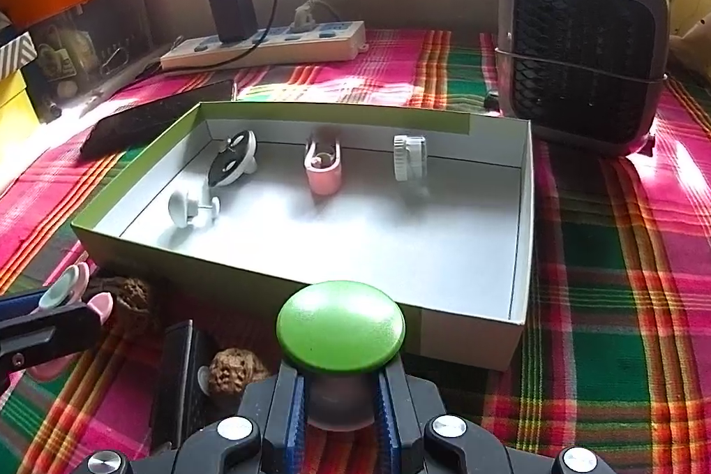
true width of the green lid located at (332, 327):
0.033 meters
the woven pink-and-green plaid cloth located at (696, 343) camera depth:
0.147 meters
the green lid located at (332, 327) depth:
0.107 meters
